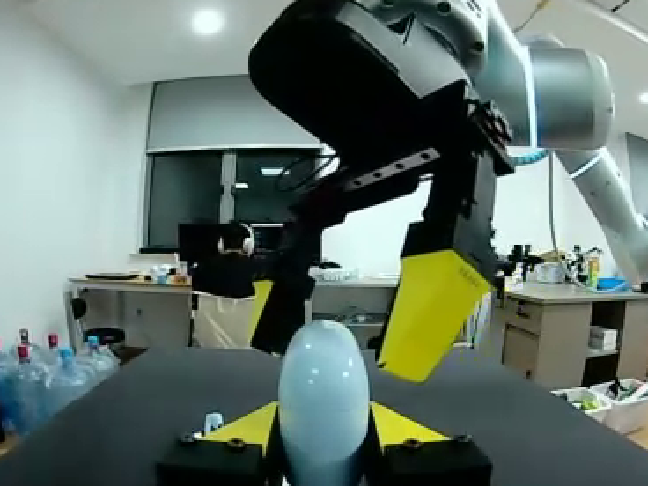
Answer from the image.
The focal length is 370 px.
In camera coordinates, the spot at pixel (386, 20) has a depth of 20 centimeters.
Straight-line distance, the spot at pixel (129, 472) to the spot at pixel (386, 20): 41 centimeters.
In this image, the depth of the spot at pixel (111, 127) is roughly 281 centimeters.
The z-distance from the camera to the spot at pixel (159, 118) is 305 centimeters.
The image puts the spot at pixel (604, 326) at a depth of 176 centimeters.
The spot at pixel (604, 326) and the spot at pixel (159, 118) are 385 centimeters apart.
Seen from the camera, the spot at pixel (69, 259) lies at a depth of 228 centimeters.
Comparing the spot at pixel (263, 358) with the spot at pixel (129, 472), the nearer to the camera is the spot at pixel (129, 472).
